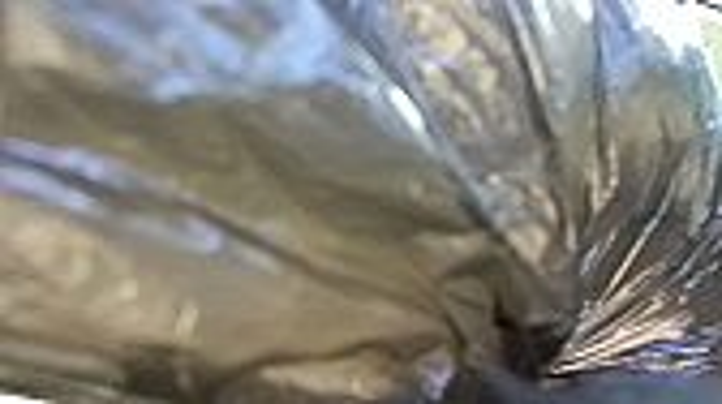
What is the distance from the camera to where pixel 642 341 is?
0.140m

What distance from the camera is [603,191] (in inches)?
5.19

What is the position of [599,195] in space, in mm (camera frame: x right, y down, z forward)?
(81, -2, 132)

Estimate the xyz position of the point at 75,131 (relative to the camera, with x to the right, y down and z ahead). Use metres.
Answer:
(-0.065, -0.016, 0.089)

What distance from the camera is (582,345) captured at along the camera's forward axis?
0.442 feet

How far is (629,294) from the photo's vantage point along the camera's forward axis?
137 mm

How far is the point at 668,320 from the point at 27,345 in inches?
7.72

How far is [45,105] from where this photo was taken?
3.39 inches

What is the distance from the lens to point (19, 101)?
85mm

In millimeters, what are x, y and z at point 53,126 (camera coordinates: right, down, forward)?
(-69, -17, 88)

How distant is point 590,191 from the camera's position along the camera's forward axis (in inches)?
5.20

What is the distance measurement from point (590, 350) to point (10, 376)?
0.168 metres

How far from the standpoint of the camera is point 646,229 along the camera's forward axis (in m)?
0.134

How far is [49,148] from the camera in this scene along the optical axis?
88 mm

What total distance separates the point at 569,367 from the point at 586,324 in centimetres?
1.6
